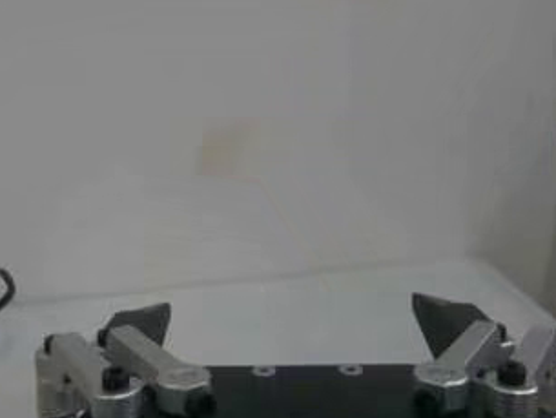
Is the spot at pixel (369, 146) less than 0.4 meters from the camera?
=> no
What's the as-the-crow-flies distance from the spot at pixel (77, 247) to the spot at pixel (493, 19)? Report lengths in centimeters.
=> 49
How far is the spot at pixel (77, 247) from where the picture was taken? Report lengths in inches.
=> 25
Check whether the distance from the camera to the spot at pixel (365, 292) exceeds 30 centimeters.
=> yes
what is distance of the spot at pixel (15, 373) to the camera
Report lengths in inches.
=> 20
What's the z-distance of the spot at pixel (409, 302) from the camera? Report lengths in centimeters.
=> 57
